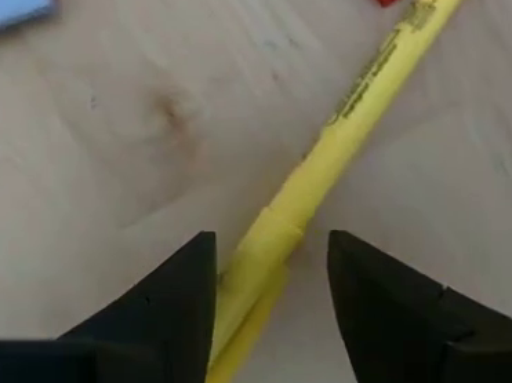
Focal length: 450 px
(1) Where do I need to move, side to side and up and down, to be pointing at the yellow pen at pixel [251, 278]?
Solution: Left 0.4 centimeters, down 0.8 centimeters
